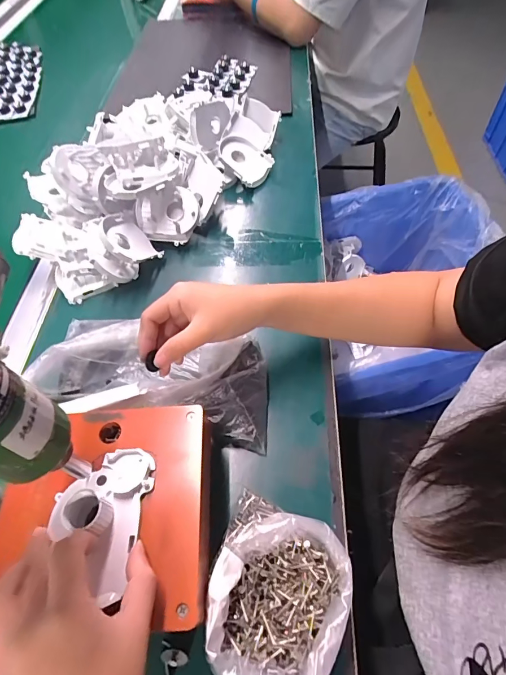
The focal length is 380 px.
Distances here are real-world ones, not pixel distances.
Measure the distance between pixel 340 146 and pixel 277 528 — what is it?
1066mm

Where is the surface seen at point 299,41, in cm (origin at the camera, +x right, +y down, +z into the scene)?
(10.7, -69.0, 87.1)

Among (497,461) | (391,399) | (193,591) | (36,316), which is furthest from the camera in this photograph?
(391,399)

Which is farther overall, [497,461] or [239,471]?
[239,471]

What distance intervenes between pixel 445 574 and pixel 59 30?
6.028ft

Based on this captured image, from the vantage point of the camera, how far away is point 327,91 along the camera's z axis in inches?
38.18

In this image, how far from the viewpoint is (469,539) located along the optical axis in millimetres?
253

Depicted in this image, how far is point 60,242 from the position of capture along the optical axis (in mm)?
460

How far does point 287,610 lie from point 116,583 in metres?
0.127

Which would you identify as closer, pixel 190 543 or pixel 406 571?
pixel 190 543

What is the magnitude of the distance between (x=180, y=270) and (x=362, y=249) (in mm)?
535

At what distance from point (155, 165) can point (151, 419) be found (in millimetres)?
336

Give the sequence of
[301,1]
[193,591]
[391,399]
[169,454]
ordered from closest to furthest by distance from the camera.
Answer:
1. [193,591]
2. [169,454]
3. [391,399]
4. [301,1]

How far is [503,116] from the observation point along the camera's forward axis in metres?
1.399

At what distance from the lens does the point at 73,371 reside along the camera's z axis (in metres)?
0.398

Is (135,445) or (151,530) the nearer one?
(151,530)

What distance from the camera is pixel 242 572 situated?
28.8cm

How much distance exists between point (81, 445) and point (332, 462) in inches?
8.72

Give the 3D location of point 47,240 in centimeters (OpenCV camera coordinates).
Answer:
(-25.2, -11.9, 46.4)

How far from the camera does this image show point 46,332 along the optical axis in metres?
0.458

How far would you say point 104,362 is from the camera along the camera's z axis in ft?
1.337

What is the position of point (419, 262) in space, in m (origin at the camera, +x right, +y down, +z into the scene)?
(0.398, -0.178, 0.894)

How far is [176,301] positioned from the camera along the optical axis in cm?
32.8
